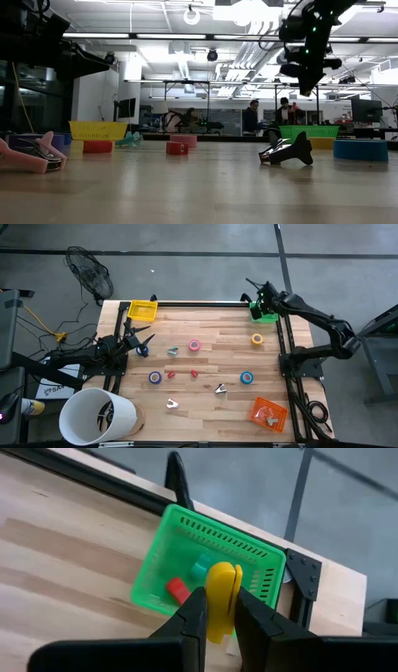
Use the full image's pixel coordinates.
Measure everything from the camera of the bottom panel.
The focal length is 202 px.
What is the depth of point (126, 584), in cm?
24.8
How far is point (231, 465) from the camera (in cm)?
129.9
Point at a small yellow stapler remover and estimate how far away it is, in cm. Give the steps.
Pixel: (221, 590)
Edge pixels: (214, 643), (226, 562)
Span in the image = √((226 - 214)² + (643 - 562)²) = 82 px
Physical span ≈ 4.5 cm
Distance = focal length × physical span / span in the image = 202 × 4.5 / 82 = 11.1 cm
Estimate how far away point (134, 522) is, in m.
0.264
